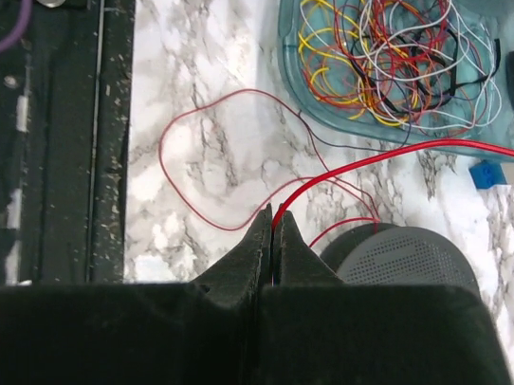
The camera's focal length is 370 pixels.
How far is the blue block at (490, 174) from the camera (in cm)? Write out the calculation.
Physical size: about 3.9 cm
Edge pixels: (473, 181), (501, 170)
Apparent size = sqrt((501 - 473)^2 + (181 - 170)^2) = 30 px
Depth = focal length * physical size / apparent size = 370 * 3.9 / 30 = 48.1 cm
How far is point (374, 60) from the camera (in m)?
0.46
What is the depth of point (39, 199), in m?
0.37
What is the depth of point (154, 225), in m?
0.40
